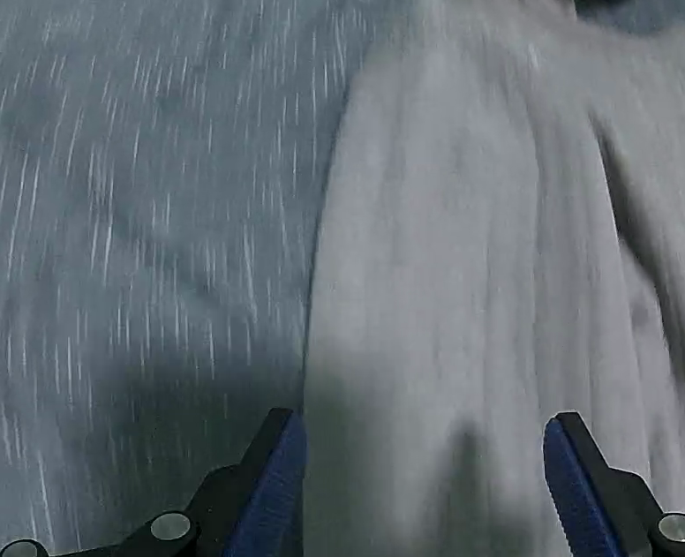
the surface at (24, 347) distance to camera:
6.9 inches
the surface at (15, 343) distance to camera:
6.8 inches
the surface at (327, 111) distance to camera:
9.6 inches
the surface at (112, 306) distance to camera:
7.4 inches
the surface at (64, 456) distance to camera:
6.6 inches
